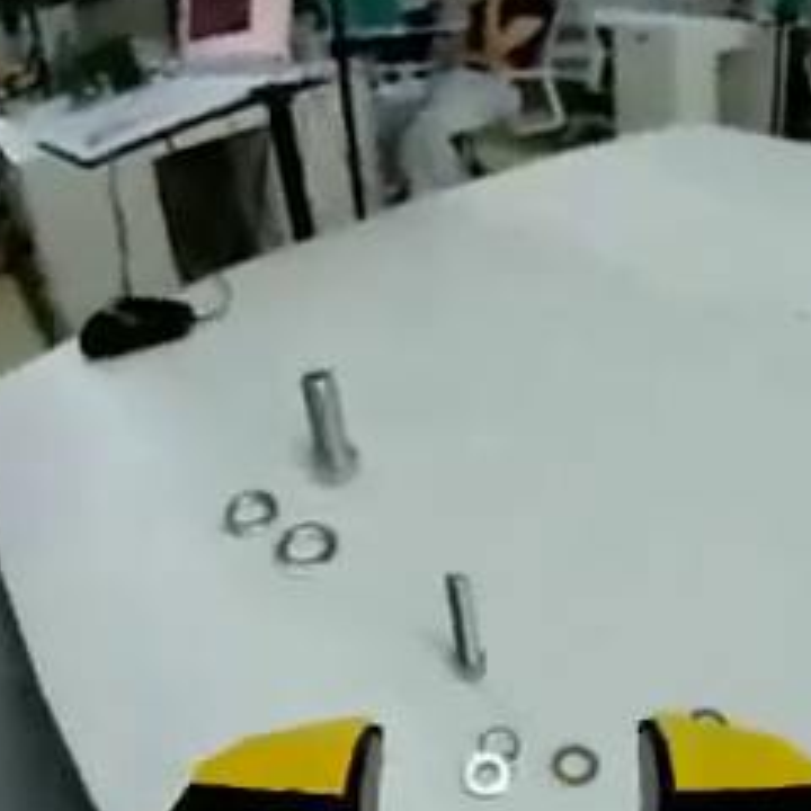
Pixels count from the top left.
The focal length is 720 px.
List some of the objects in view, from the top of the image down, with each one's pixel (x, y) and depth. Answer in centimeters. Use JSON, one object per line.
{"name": "white desk", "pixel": [670, 69], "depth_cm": 323.6}
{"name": "black computer mouse", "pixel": [133, 322], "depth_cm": 57.3}
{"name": "metal bolt", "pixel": [332, 451], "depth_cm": 40.6}
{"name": "metal washer", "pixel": [248, 515], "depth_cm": 39.3}
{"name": "metal washer", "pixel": [305, 542], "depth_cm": 37.2}
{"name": "metal bolt", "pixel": [468, 647], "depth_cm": 29.0}
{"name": "metal washer", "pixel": [484, 772], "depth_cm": 25.8}

